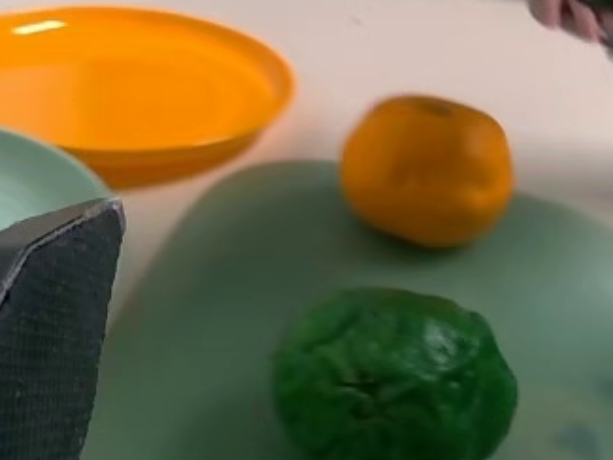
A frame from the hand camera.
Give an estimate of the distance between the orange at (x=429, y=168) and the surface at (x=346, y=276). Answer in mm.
~53 mm
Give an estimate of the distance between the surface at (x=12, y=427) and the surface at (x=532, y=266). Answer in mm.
~273 mm
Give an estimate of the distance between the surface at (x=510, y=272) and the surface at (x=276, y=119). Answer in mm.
~162 mm
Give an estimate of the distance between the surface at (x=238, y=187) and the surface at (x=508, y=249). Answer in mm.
~123 mm
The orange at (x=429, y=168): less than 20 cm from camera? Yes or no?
no
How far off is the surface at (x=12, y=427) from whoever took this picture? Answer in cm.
It's roughly 7.0 cm from the lens.
